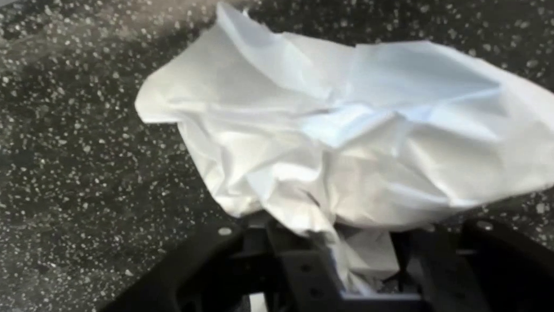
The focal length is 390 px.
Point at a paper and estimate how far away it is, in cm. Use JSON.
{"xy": [369, 137], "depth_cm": 12.6}
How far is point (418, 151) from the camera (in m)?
0.120
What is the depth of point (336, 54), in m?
0.140
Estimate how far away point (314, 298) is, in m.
0.087
